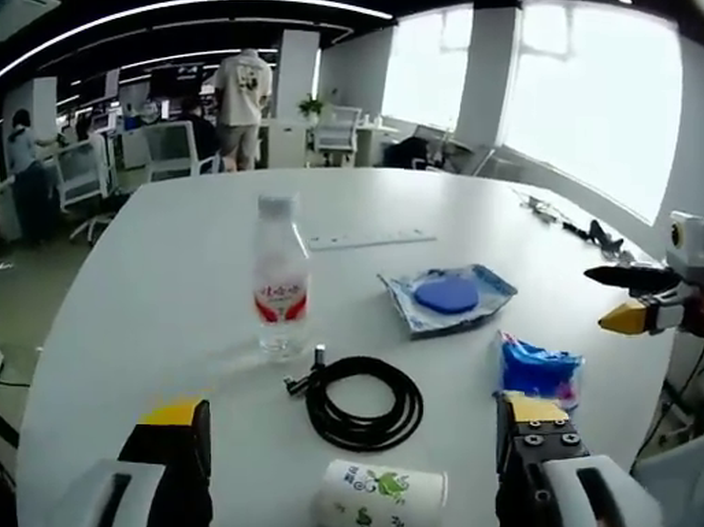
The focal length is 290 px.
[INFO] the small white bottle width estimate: 47 mm
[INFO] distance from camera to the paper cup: 138 mm
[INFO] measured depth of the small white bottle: 235 mm
